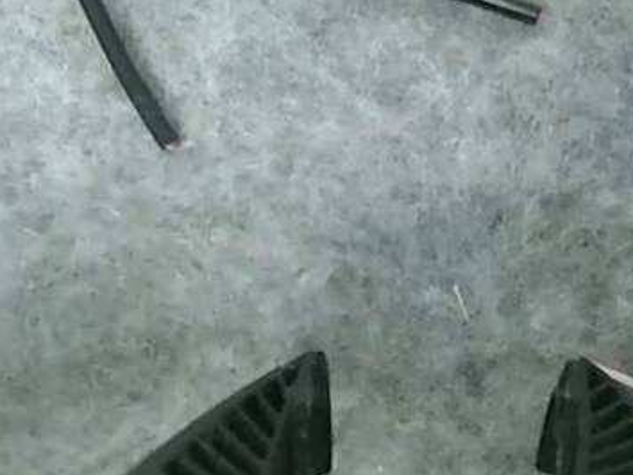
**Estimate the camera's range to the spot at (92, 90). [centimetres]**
It's roughly 15.5 centimetres from the lens.

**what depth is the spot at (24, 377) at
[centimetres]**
Approximately 15.1 centimetres.

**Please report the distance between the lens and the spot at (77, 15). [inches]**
About 6.2 inches from the camera.

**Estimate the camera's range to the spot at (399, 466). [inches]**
Looks like 5.7 inches.

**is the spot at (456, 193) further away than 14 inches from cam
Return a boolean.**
false

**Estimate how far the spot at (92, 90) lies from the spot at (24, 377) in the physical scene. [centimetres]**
Around 5.4 centimetres, point to point.

